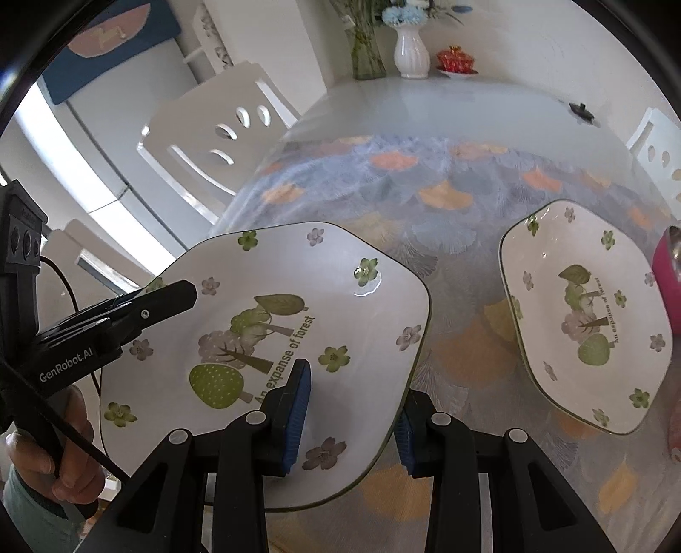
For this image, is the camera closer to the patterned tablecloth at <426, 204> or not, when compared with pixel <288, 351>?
No
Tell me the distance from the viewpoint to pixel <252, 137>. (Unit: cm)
About 42.7 centimetres from the camera.
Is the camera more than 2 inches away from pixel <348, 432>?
Yes
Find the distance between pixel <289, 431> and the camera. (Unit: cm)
That's 7.3 centimetres.
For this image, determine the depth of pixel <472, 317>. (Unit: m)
Somewhere near 0.172 metres.
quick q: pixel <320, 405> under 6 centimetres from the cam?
No
